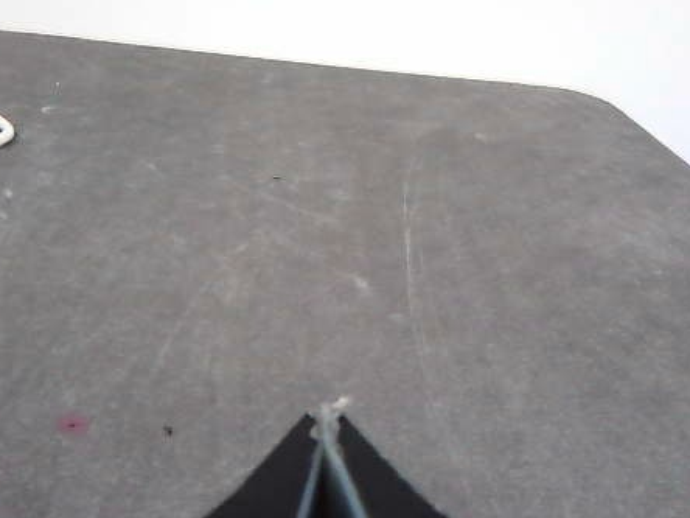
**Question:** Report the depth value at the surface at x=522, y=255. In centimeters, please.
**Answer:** 45.4 cm.

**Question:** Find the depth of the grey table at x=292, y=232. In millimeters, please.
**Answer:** 434 mm.

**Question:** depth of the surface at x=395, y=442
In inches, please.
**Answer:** 11.5 in.

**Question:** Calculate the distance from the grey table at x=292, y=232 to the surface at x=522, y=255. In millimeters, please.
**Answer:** 149 mm.

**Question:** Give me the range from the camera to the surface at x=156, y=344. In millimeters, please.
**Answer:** 322 mm.

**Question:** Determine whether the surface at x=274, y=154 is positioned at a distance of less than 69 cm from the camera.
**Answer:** Yep.

